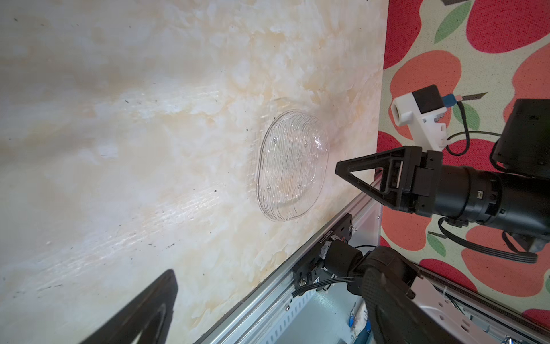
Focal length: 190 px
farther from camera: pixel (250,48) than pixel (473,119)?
nope
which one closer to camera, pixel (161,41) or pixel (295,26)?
pixel (161,41)
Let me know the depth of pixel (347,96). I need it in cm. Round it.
36 cm
